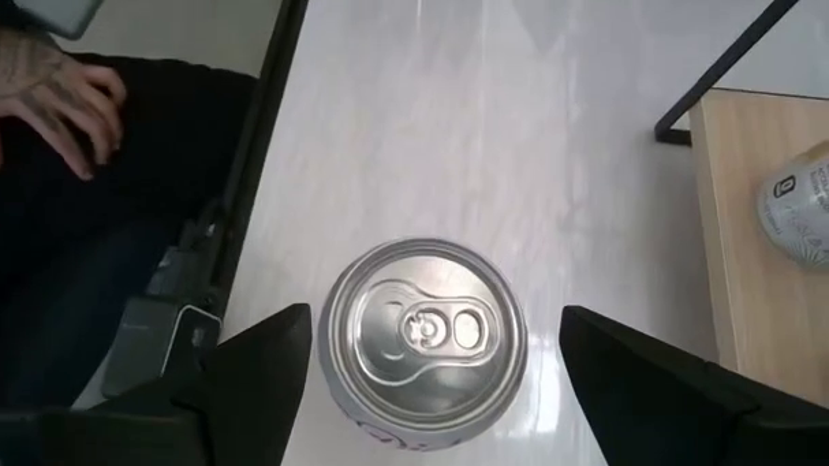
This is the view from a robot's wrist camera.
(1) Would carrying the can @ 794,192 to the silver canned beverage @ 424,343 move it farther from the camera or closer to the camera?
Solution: closer
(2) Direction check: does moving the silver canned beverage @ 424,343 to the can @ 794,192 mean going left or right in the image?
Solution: right
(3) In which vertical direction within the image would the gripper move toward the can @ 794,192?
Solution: up
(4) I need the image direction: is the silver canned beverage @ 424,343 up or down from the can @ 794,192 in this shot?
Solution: down
